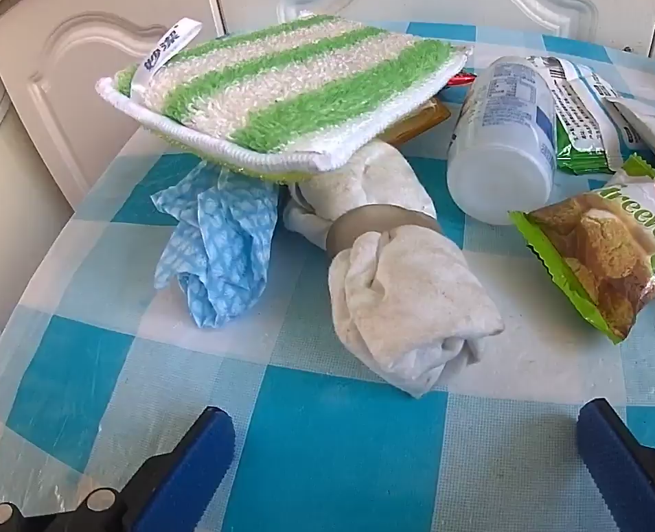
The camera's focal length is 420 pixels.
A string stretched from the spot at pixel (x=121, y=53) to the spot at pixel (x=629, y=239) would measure 508 millimetres.
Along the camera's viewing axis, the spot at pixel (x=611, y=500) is 72 millimetres out.
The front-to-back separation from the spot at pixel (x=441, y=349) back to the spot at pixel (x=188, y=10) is 256 millimetres.
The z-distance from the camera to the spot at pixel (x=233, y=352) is 135 millimetres.
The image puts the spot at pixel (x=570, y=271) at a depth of 118 millimetres.
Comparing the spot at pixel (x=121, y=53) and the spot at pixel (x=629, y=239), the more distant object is the spot at pixel (x=121, y=53).
